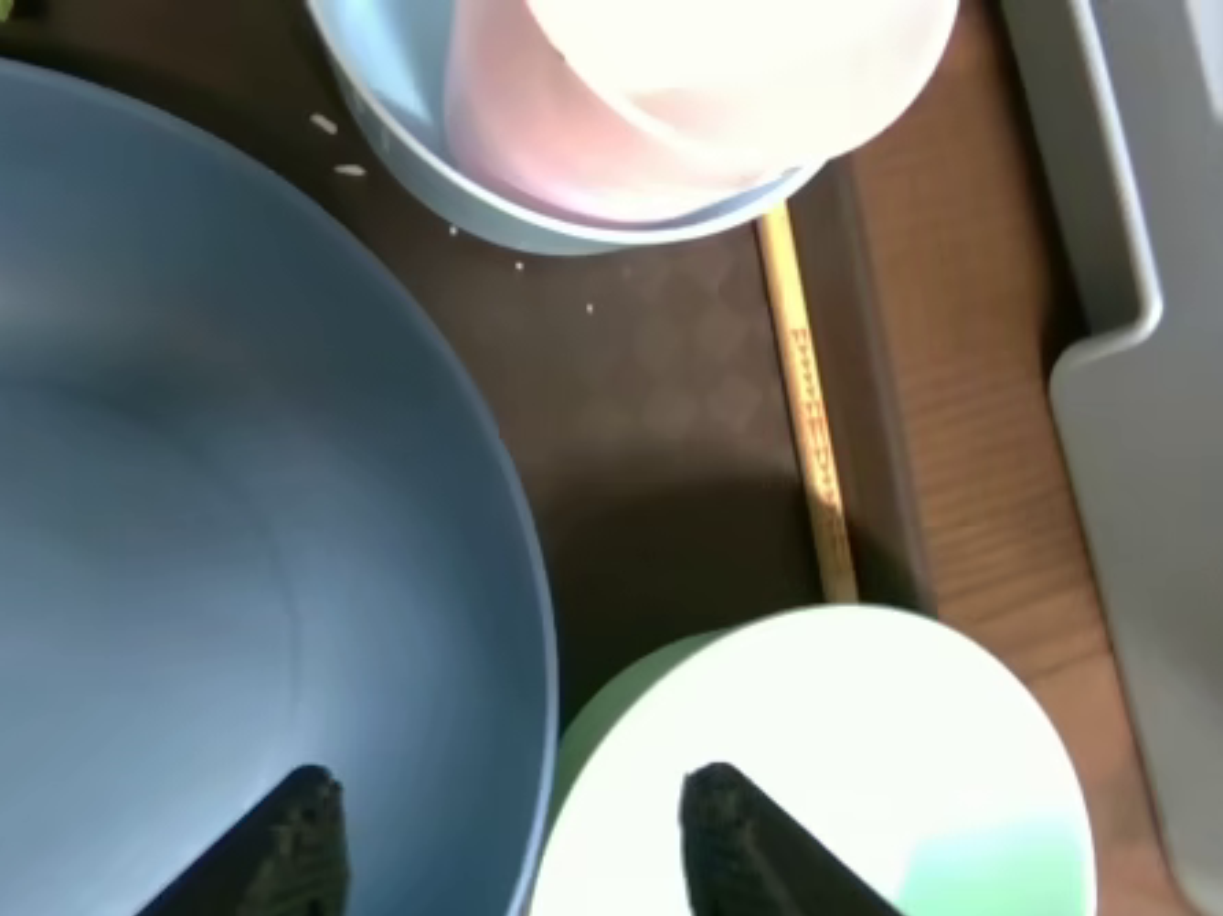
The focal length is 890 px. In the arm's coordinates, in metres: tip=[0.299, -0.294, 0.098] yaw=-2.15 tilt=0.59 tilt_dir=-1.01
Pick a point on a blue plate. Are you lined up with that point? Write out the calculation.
Blue plate: at (80, 560)
Where the gripper would land: (374, 687)
Error right in the image: about -0.060 m
Error up in the image: about 0.025 m
Image right, in the arm's axes = (cos(yaw), sin(yaw)) = (cos(-2.15), sin(-2.15)) = (-0.547, -0.837)
Image up, in the arm's axes = (-sin(yaw), cos(yaw)) = (0.837, -0.547)
Move = error right * image right + error up * image up = -0.060 * (-0.547, -0.837) + 0.025 * (0.837, -0.547) = (0.054, 0.037) m
Target = tip + move = (0.299, -0.294) + (0.054, 0.037) = (0.353, -0.257) m
Length of the move = sqrt(0.054^2 + 0.037^2) = 0.065 m
Lined up (within 0.02 m)? 0.065 >= 0.02, so no
